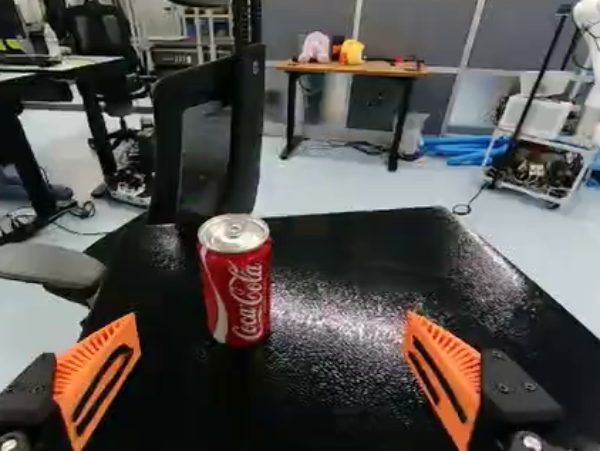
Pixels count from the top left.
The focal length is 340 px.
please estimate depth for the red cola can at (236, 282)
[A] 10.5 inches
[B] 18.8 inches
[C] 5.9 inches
[A] 10.5 inches
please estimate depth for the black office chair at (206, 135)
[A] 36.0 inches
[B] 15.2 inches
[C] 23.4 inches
[C] 23.4 inches
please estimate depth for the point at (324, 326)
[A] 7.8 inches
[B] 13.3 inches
[B] 13.3 inches
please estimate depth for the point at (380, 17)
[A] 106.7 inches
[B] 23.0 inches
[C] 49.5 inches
[A] 106.7 inches
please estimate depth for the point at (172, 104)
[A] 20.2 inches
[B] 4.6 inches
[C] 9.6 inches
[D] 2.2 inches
[A] 20.2 inches
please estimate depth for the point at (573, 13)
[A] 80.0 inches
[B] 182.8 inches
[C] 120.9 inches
[A] 80.0 inches
